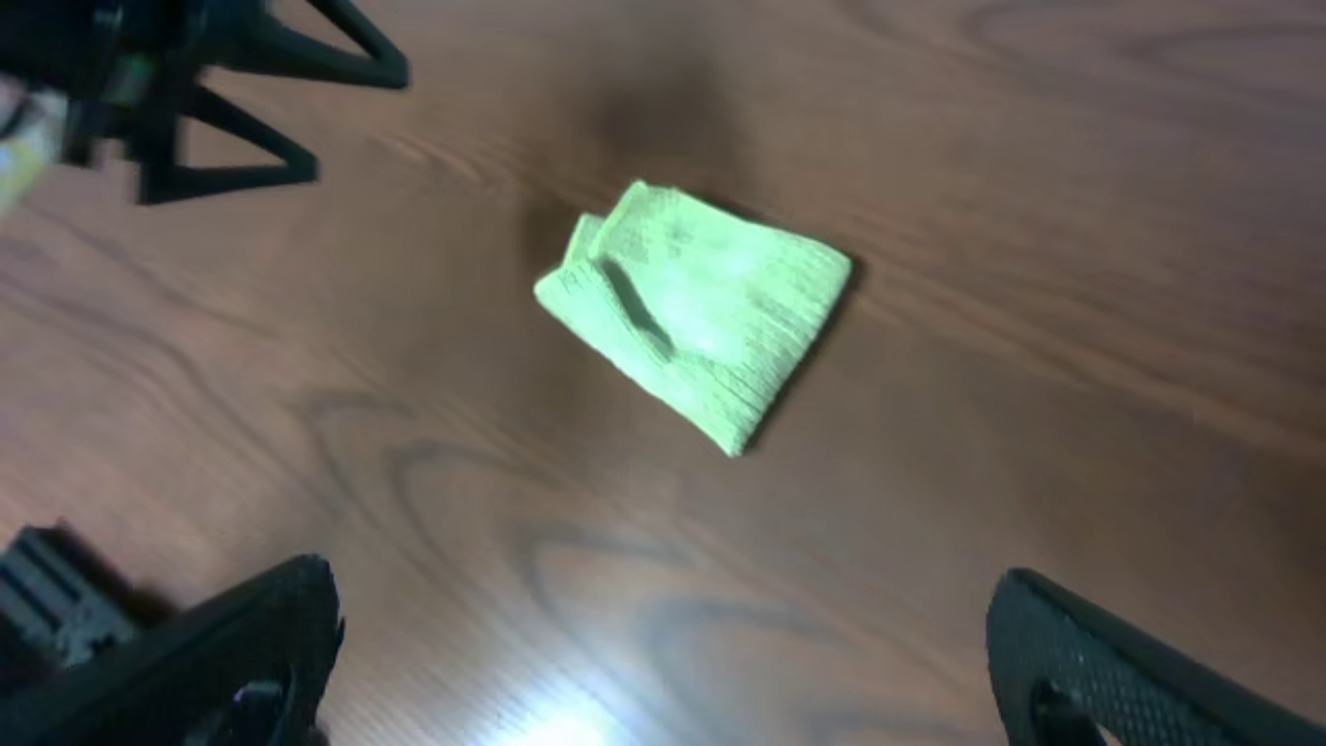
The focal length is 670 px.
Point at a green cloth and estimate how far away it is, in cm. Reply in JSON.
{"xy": [693, 291], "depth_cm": 39.6}
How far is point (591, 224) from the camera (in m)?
0.43
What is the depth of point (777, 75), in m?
0.50
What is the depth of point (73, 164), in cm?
25.8
